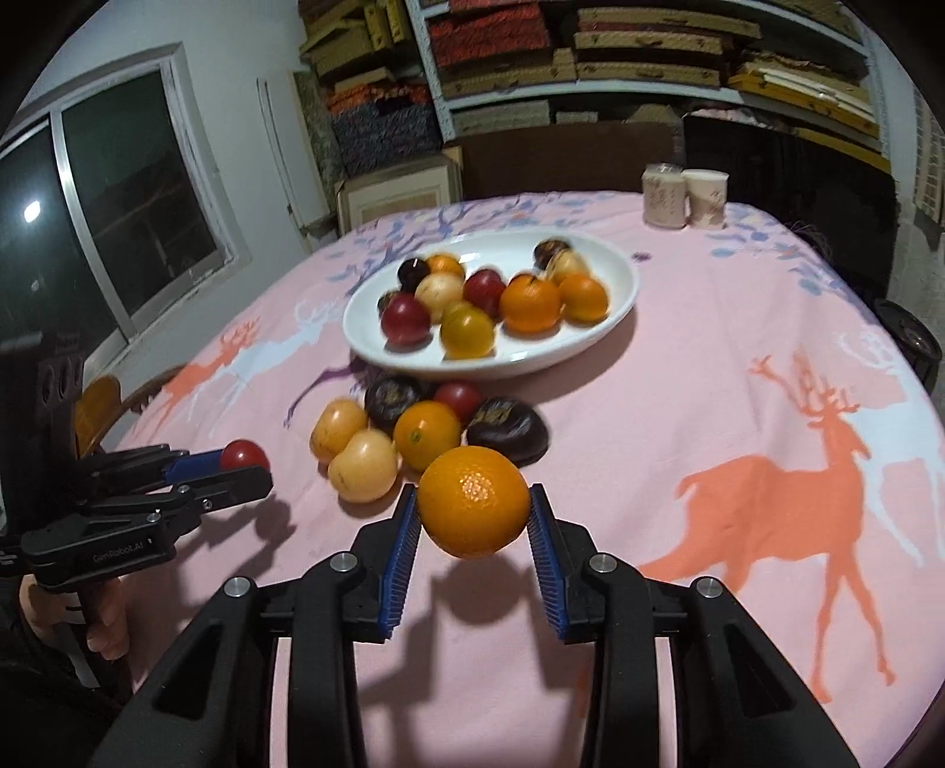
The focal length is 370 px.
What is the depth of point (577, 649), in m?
0.12
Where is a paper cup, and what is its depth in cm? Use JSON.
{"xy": [707, 188], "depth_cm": 36.1}
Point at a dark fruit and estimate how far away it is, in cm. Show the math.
Pixel: (503, 425)
Opposite edges: (474, 414), (548, 445)
Size in pixels = √((548 - 474)² + (445 - 414)²) = 80 px
Physical size ≈ 4.5 cm
Distance from the camera = focal length · physical size / size in pixels = 370 · 4.5 / 80 = 20.8 cm
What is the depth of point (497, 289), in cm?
27.6
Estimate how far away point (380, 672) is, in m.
0.12
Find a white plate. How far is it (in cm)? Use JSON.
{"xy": [507, 249], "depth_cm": 38.4}
